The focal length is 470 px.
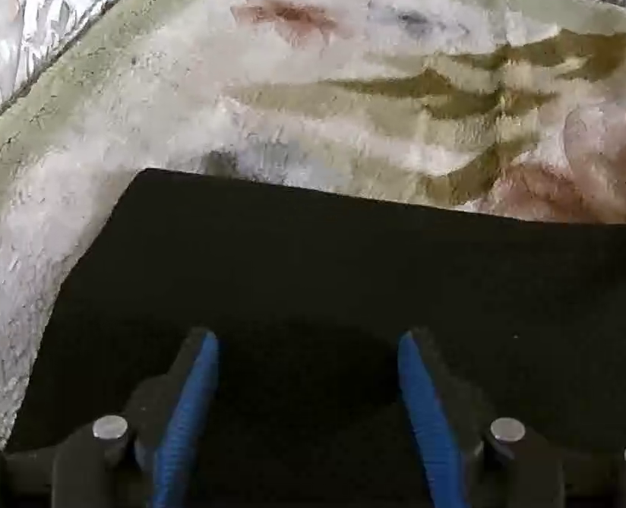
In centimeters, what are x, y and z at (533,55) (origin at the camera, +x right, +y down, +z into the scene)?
(14.0, -12.1, 25.0)

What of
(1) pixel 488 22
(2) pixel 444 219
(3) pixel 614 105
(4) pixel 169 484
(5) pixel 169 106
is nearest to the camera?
(4) pixel 169 484

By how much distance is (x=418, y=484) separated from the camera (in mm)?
107

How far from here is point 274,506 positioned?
0.336ft

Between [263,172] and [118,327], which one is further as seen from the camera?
[263,172]

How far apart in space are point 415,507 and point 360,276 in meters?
0.069

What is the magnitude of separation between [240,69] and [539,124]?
151mm

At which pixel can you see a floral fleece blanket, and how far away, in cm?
(312, 74), 21.0 cm

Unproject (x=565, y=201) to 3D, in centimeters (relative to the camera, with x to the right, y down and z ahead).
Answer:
(11.1, -2.1, 18.2)

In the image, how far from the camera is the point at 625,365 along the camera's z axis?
0.125 meters

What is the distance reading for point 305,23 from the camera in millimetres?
239

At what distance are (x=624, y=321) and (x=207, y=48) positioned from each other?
0.216 m

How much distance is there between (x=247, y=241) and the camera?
144 millimetres

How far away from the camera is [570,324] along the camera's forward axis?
134 mm

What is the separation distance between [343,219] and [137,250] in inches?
2.63

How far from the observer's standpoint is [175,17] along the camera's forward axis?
0.220 metres

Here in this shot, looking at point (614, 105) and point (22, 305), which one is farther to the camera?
point (614, 105)

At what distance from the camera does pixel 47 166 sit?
15.7 cm
